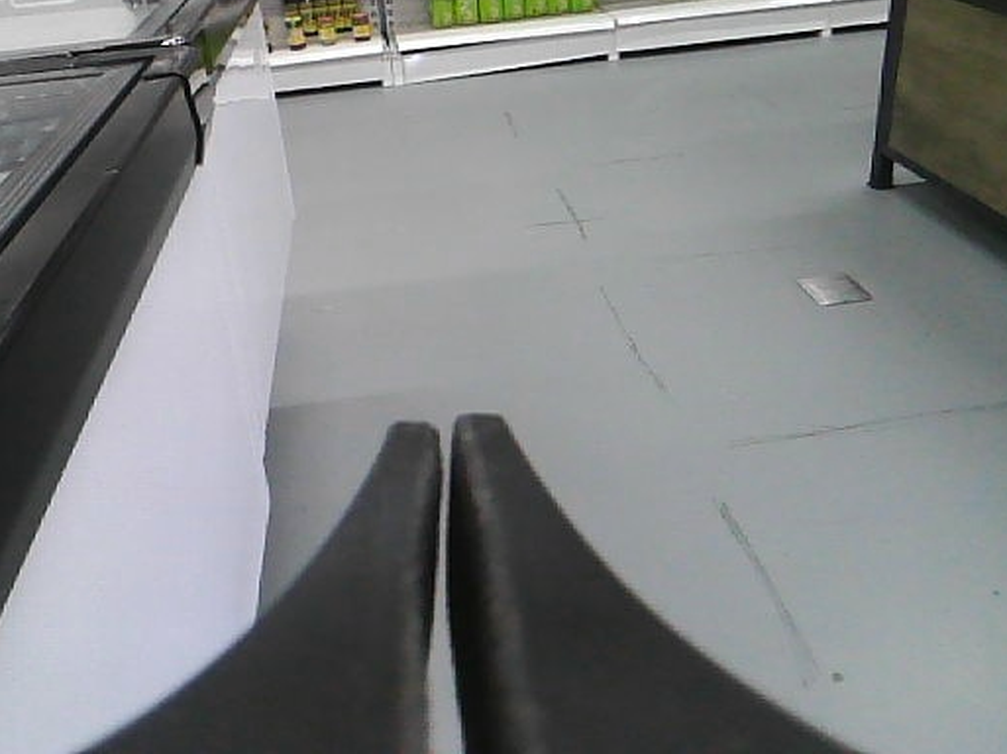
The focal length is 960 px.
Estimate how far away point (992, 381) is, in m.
1.724
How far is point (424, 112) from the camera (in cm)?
353.2
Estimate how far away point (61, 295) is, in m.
0.475
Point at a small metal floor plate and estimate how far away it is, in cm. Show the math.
Position in the image: (831, 291)
Edge pixels: (807, 293), (863, 286)
Size in the image = √((863 − 807)² + (293 − 286)²) = 56 px
Physical size ≈ 12.2 cm
Distance = focal length × physical size / size in the image = 960 × 12.2 / 56 = 209.1 cm
